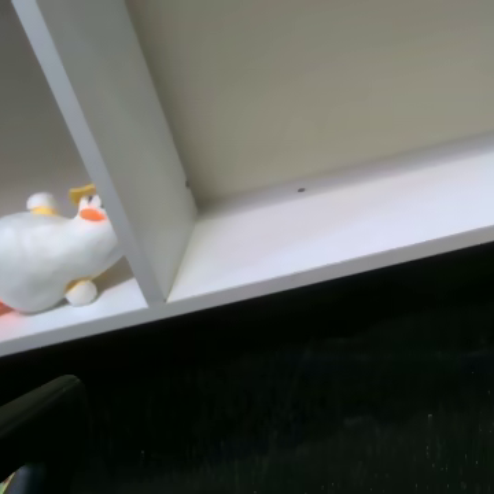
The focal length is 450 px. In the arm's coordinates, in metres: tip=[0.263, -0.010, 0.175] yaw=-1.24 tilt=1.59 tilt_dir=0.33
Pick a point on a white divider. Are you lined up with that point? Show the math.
White divider: at (113, 137)
Spot straight below the gripper: below the image
Gap right in the image: about -0.124 m
Gap up in the image: about 0.218 m
Image right, in the arm's axes = (cos(yaw), sin(yaw)) = (cos(-1.24), sin(-1.24)) = (0.325, -0.946)
Image up, in the arm's axes = (-sin(yaw), cos(yaw)) = (0.946, 0.325)
Move = gap right * image right + gap up * image up = -0.124 * (0.325, -0.946) + 0.218 * (0.946, 0.325) = (0.166, 0.188) m
Target = tip + move = (0.263, -0.010) + (0.166, 0.188) = (0.429, 0.178) m
Distance to move = sqrt(0.166^2 + 0.188^2) = 0.251 m
Lined up (within 0.02 m)? 0.251 >= 0.02, so no
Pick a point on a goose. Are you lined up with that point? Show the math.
Goose: at (37, 254)
Spot straight below the gripper: below the image
Gap right in the image: about -0.207 m
Gap up in the image: about 0.204 m
Image right, in the arm's axes = (cos(yaw), sin(yaw)) = (cos(-1.24), sin(-1.24)) = (0.325, -0.946)
Image up, in the arm's axes = (-sin(yaw), cos(yaw)) = (0.946, 0.325)
Move = gap right * image right + gap up * image up = -0.207 * (0.325, -0.946) + 0.204 * (0.946, 0.325) = (0.126, 0.262) m
Target = tip + move = (0.263, -0.010) + (0.126, 0.262) = (0.389, 0.252) m
Distance to move = sqrt(0.126^2 + 0.262^2) = 0.291 m
Lined up (within 0.02 m)? 0.291 >= 0.02, so no
